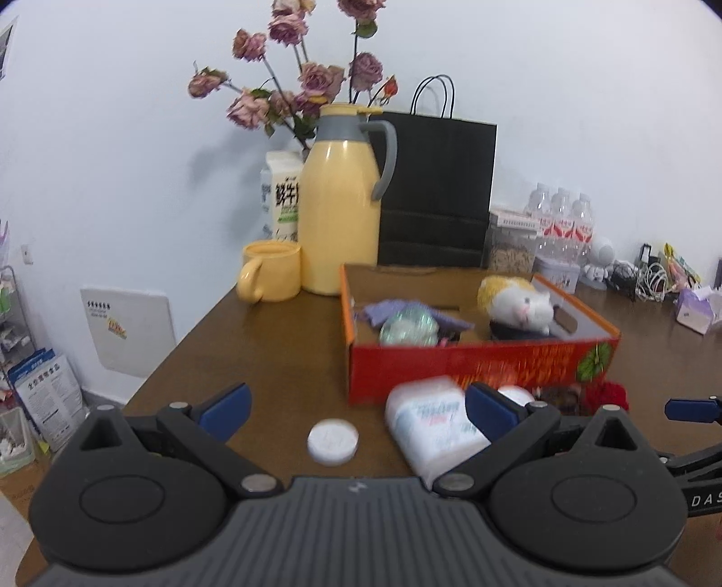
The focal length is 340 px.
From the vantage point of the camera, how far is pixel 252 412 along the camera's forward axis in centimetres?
29.3

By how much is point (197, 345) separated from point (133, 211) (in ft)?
2.18

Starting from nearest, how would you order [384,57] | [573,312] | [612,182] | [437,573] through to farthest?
[437,573] → [573,312] → [384,57] → [612,182]

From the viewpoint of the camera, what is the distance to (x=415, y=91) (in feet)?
2.08

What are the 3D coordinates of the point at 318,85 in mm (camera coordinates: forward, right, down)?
(467, -65, -353)

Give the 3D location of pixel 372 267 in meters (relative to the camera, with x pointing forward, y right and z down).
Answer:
(0.488, 0.020, -0.049)

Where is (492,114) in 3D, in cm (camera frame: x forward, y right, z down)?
(64.0, 30.4, -42.5)

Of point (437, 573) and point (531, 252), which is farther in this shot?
point (531, 252)

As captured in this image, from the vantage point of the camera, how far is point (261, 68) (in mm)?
628

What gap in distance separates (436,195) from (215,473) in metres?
0.64

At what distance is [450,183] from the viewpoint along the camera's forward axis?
612 millimetres

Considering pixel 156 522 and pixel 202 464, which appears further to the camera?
pixel 202 464

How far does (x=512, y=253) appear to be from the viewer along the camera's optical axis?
63.8cm

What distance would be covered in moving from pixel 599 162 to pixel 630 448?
88.8 centimetres

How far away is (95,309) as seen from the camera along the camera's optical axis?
0.91 meters

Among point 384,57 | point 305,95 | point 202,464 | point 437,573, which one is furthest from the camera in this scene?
point 384,57

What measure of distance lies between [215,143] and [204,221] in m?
0.20

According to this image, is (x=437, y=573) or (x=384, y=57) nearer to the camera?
(x=437, y=573)

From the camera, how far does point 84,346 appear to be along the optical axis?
994 millimetres

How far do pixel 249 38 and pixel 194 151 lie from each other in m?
0.36

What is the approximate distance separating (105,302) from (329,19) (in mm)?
1063

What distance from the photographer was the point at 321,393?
32.8 centimetres

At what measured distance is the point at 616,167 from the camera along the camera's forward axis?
0.64 meters
